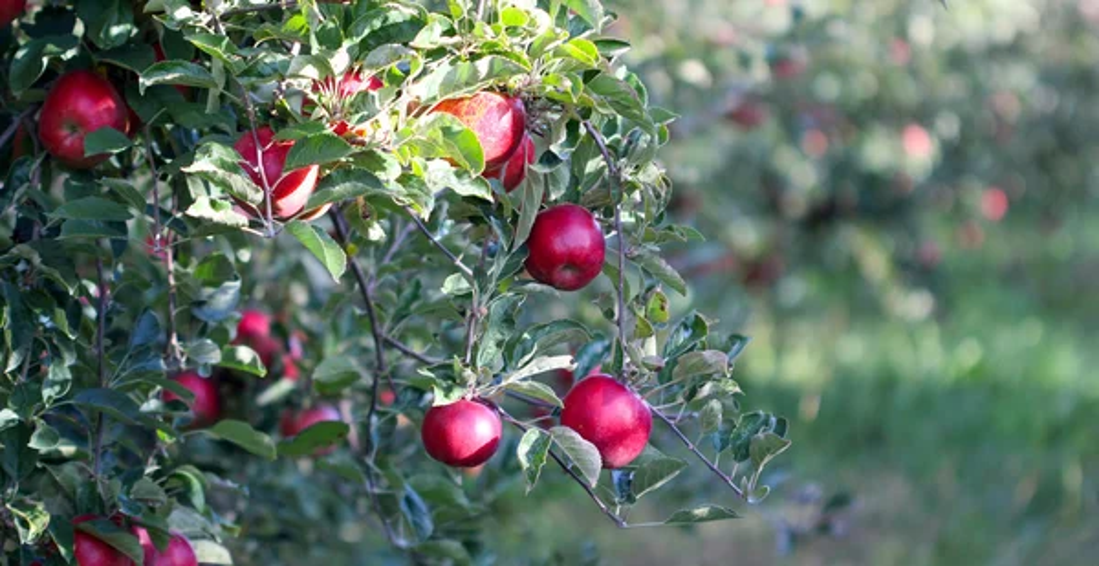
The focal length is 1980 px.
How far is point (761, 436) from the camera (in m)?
1.595
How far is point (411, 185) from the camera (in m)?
1.474
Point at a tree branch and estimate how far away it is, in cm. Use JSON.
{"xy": [616, 228], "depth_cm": 160.6}
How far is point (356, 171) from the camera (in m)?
1.456
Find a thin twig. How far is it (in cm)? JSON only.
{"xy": [380, 372], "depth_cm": 185.5}
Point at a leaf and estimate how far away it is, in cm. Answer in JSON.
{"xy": [92, 209], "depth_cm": 157.7}
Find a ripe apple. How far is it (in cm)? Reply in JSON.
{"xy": [79, 116], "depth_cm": 162.5}
